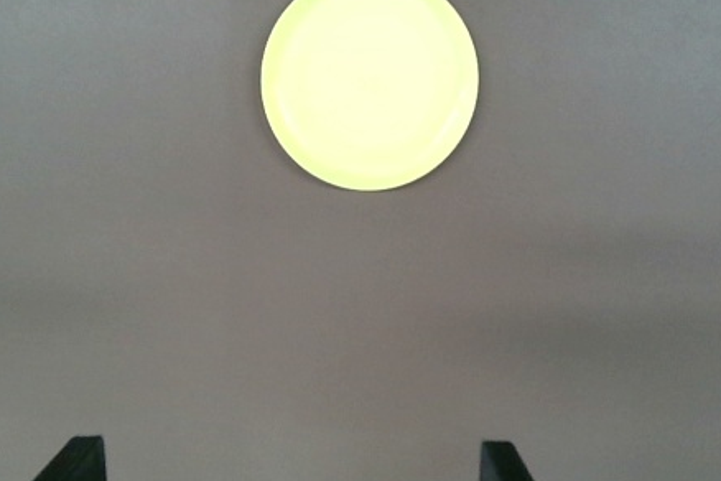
what correction lines the end effector up with the yellow plate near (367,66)? horizontal and vertical

Right by 3.7 cm and up by 15.0 cm

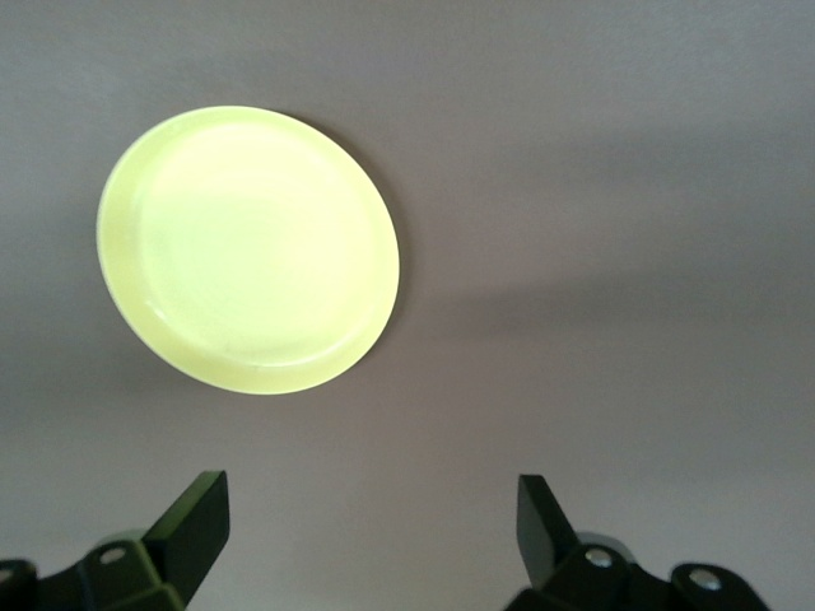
what correction lines the end effector up with the yellow plate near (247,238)? horizontal and vertical

Left by 9.1 cm and up by 8.6 cm

